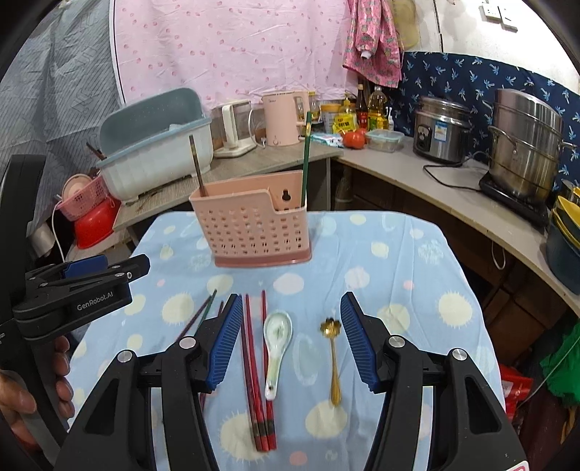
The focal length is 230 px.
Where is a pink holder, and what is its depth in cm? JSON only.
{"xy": [252, 220], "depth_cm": 34.4}
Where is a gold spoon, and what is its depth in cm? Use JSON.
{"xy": [329, 328], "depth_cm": 27.8}
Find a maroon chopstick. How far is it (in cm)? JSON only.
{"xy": [258, 406], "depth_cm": 20.9}
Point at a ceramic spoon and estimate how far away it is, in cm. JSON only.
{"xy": [278, 324], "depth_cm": 29.2}
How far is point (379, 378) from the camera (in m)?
0.063
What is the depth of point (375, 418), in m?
0.182
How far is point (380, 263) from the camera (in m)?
0.367
